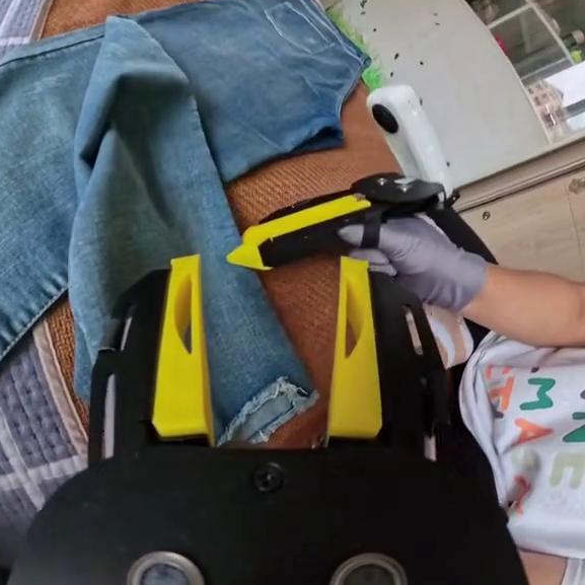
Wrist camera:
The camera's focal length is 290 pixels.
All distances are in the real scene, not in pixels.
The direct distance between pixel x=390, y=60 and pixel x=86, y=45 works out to 231 cm.
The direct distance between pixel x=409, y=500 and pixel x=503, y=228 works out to 205 cm.
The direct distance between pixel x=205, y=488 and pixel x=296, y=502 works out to 2 cm.
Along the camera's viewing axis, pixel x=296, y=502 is 5 cm out.
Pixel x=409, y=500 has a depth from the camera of 5 cm.
